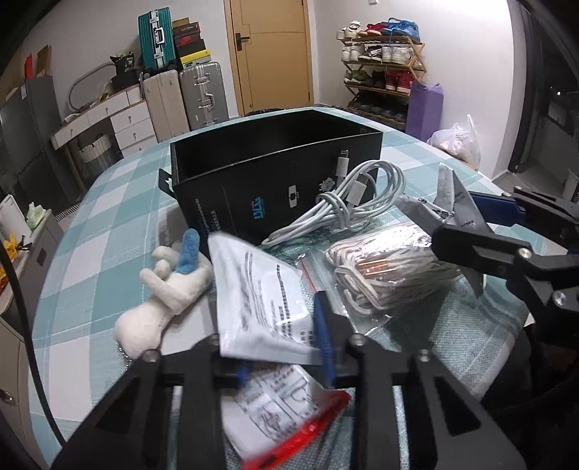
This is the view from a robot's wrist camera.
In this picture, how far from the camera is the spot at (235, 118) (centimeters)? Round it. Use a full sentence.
From the lens, the spot at (235, 118) is about 214 cm away.
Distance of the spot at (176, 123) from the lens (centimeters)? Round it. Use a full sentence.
Seen from the camera, the spot at (176, 123) lies at a depth of 149 cm.
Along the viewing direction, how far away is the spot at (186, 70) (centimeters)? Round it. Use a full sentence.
The spot at (186, 70) appears at a camera distance of 124 cm.
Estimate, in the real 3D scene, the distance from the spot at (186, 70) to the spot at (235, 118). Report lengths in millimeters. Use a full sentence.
In the real scene, the spot at (186, 70) and the spot at (235, 118) are separated by 927 mm, point to point.
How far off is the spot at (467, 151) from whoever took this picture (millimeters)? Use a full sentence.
Looking through the camera, the spot at (467, 151) is about 901 mm away.
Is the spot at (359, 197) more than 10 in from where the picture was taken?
No.
